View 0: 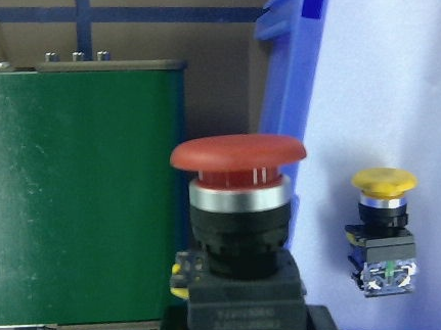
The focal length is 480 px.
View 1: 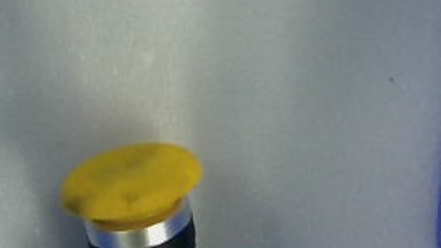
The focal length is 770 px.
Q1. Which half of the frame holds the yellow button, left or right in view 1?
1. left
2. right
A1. 1.

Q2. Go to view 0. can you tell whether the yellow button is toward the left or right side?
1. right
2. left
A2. 1.

